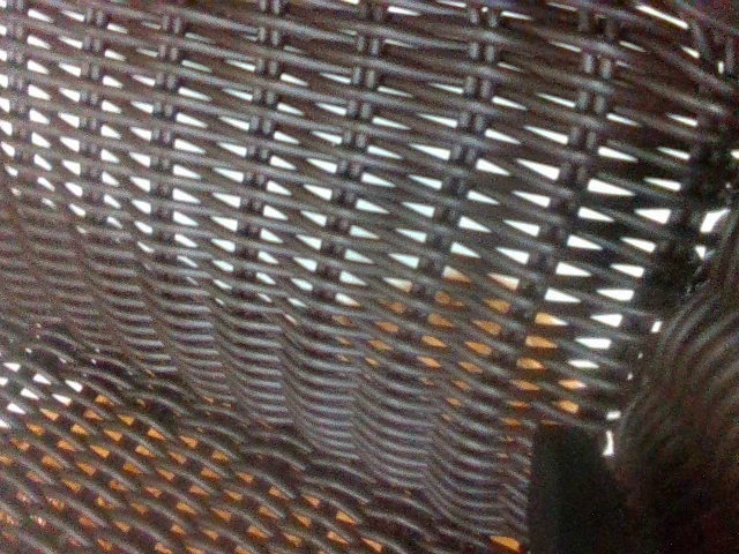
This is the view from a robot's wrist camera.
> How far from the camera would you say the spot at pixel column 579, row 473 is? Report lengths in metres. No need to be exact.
About 0.10 m.
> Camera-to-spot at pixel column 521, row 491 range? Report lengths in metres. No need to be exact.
About 0.17 m.
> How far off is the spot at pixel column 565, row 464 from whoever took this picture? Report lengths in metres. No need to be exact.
About 0.11 m.
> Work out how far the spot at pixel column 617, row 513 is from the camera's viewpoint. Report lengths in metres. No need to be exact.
About 0.09 m.
